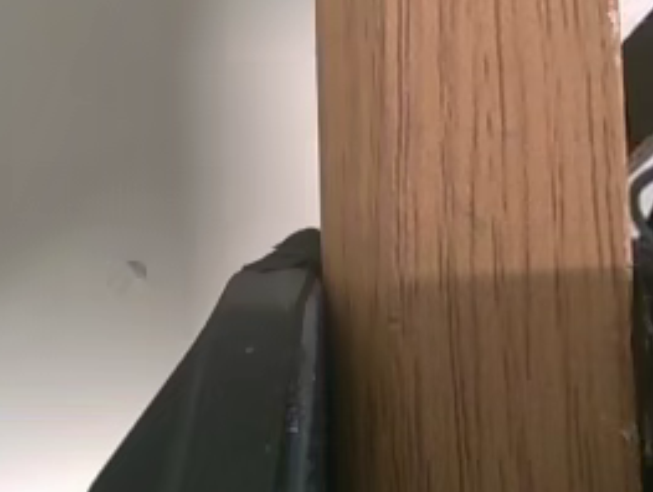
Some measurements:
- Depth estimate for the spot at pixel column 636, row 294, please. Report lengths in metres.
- Approximately 0.081m.
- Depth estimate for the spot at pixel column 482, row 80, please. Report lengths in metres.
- Approximately 0.080m.
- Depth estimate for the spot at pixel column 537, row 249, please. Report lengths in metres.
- Approximately 0.078m.
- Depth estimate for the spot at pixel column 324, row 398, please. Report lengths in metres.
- Approximately 0.083m.
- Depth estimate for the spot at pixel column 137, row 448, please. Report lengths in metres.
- Approximately 0.070m.
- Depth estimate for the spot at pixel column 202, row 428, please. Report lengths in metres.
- Approximately 0.069m.
